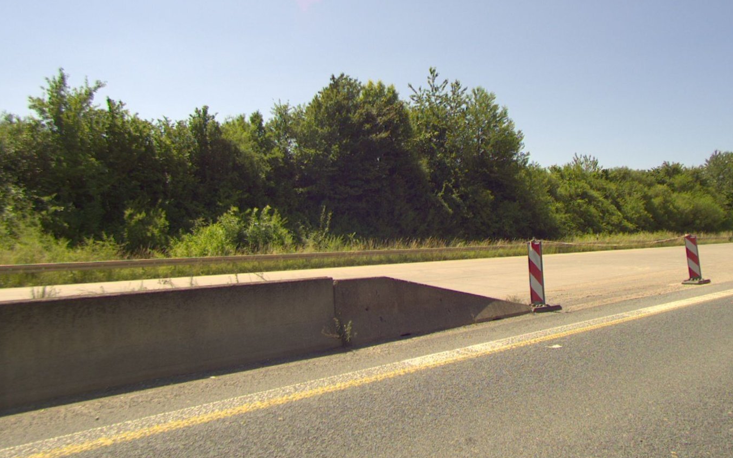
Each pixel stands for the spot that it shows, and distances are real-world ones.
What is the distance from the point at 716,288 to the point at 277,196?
2734cm

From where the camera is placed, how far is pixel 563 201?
165ft

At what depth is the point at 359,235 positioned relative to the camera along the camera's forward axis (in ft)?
118

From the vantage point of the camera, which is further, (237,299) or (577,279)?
(577,279)

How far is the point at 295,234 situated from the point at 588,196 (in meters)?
36.1

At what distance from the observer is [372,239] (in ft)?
118

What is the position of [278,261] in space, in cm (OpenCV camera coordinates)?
(-424, 154, 2612)

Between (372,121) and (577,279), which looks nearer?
(577,279)

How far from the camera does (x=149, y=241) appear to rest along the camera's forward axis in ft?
85.1

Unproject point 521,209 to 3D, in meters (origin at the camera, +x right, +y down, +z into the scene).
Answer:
(13.63, -1.63, 46.61)

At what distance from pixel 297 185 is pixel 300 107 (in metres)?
5.96

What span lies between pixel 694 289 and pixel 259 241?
71.9 feet

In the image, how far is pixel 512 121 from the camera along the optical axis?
45.6m

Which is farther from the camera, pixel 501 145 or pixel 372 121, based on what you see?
pixel 501 145

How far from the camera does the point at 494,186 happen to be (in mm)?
46700

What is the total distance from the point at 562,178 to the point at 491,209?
673 inches

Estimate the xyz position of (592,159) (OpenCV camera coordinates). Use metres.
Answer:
(31.42, -9.30, 73.50)

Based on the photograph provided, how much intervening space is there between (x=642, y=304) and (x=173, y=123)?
29034 mm

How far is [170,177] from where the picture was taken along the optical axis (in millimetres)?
29491

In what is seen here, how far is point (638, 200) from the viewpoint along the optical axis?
57770 mm

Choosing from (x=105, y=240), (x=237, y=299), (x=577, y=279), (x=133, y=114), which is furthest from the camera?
(x=133, y=114)

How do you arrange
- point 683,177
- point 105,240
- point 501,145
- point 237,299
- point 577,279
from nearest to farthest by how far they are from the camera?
point 237,299
point 577,279
point 105,240
point 501,145
point 683,177

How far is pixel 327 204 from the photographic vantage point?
35709 mm
